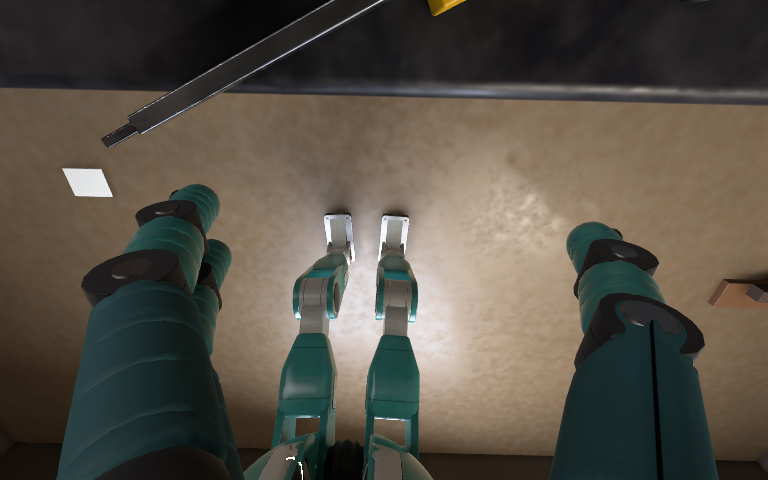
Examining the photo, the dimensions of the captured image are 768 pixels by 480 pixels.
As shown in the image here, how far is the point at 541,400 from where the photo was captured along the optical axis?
1690mm

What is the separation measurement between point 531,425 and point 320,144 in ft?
5.980

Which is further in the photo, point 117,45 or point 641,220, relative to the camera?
point 641,220

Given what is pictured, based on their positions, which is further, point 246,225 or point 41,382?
point 41,382

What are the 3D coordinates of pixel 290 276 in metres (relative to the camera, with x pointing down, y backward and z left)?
(0.146, -1.318, 0.375)

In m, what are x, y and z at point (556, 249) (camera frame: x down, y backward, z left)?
(0.036, -1.238, -0.649)

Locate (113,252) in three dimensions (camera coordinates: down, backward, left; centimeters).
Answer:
(4.8, -127.2, 104.6)

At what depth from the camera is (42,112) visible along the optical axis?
1.017m

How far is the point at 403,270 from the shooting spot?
3.036 feet

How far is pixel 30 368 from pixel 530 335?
7.895 ft

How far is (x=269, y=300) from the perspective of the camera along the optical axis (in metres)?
1.382

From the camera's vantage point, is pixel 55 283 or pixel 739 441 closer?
pixel 55 283

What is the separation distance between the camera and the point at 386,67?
23.3 cm

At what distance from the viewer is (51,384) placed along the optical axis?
168.0 centimetres

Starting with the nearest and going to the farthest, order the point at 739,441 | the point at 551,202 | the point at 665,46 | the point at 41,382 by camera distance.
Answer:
the point at 665,46
the point at 551,202
the point at 41,382
the point at 739,441

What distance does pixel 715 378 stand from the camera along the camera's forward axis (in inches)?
62.49

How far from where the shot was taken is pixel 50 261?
4.256ft

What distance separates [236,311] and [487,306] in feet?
3.511

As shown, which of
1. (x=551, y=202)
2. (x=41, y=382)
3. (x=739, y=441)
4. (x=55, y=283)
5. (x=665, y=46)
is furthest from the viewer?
(x=739, y=441)

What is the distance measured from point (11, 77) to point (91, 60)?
0.218 feet

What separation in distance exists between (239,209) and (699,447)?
1.264 meters

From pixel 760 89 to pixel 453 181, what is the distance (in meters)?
0.878

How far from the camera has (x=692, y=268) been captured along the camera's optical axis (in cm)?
127.2
